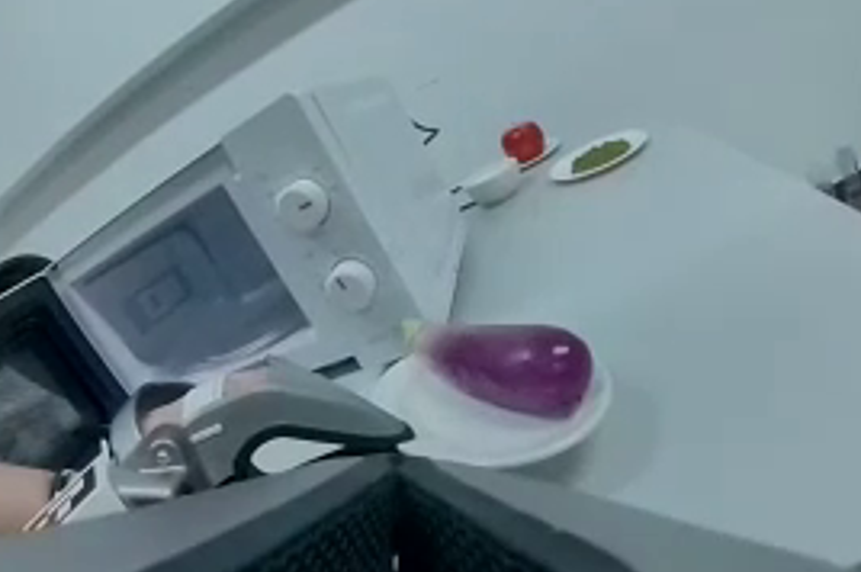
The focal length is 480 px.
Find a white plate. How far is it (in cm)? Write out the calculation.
Location: (631, 136)
Opposite edges: (549, 173), (646, 141)
Size in the image = √((646 − 549)² + (173 − 141)²) = 102 px
Physical size ≈ 15.1 cm
Depth = focal length × physical size ÷ size in the image = 480 × 15.1 ÷ 102 = 71.1 cm
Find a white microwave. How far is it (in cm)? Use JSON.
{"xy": [310, 236], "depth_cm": 39.2}
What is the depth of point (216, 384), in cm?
23.5
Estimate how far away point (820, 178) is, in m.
1.361
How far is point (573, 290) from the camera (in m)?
0.407
